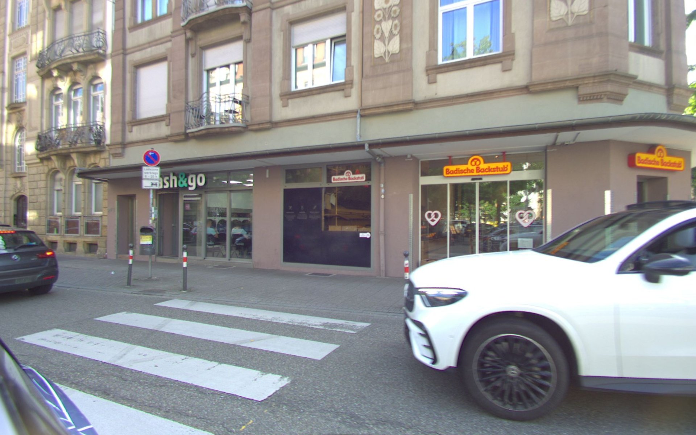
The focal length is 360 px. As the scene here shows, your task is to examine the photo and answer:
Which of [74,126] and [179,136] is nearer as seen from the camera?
[179,136]

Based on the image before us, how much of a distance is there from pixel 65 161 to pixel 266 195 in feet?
35.7

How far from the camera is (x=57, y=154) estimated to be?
48.9ft

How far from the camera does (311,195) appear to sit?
32.6 ft

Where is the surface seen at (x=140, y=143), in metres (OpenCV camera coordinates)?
(-7.43, -2.61, 13.26)

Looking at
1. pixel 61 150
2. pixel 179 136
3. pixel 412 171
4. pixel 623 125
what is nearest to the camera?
pixel 623 125

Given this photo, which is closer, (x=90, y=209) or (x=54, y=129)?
(x=90, y=209)

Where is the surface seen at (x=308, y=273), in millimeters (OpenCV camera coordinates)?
(-943, 1509, 9907)

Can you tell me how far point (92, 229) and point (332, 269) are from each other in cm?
1119

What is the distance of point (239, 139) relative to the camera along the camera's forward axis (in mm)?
11276

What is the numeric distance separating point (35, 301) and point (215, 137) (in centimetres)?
660

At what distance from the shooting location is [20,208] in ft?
58.9

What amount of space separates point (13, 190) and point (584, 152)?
76.2ft

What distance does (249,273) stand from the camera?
32.5 ft

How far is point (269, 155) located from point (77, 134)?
1073 cm

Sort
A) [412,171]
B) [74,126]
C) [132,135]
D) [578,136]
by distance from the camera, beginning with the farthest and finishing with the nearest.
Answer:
[74,126] > [132,135] > [412,171] > [578,136]

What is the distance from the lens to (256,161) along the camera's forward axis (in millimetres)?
9937

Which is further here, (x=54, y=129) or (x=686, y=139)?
(x=54, y=129)

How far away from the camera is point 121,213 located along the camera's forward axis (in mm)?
13910

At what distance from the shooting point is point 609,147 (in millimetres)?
7045

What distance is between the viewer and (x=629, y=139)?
7.10 metres

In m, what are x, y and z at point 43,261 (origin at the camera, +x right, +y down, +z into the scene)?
(-5.58, 0.82, 6.74)

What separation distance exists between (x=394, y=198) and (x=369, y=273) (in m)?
1.96
